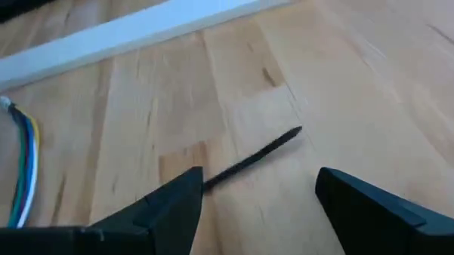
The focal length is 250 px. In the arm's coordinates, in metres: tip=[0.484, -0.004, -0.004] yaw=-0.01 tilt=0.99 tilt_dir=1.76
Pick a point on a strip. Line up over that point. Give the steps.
Strip: pixel (177, 17)
Where the gripper would land: (270, 186)
Offset right in the picture ≈ -0.075 m
Offset up in the picture ≈ 0.172 m
Picture right, in the arm's axes = (cos(yaw), sin(yaw)) = (cos(-0.01), sin(-0.01)) = (1.000, -0.010)
Picture up, in the arm's axes = (-sin(yaw), cos(yaw)) = (0.010, 1.000)
Move = offset right × picture right + offset up × picture up = -0.075 × (1.000, -0.010) + 0.172 × (0.010, 1.000) = (-0.073, 0.173) m
Goal = tip + move = (0.484, -0.004) + (-0.073, 0.173) = (0.411, 0.169) m
Distance to move = √((-0.073)² + 0.173²) = 0.188 m
Already lined up (within 0.02 m)? 0.188 ≥ 0.02, so no
